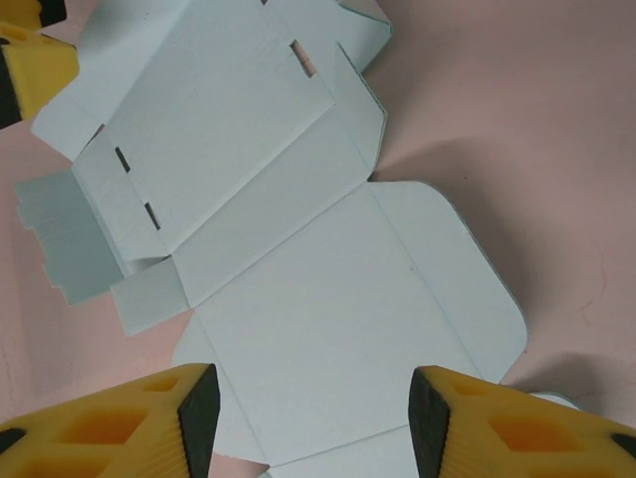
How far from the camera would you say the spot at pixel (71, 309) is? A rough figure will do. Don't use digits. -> thirty-six centimetres
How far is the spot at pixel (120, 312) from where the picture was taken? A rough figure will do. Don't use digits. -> thirty centimetres
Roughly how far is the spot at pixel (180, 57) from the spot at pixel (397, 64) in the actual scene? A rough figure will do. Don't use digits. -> fourteen centimetres
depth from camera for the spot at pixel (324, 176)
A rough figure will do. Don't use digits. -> twenty-one centimetres
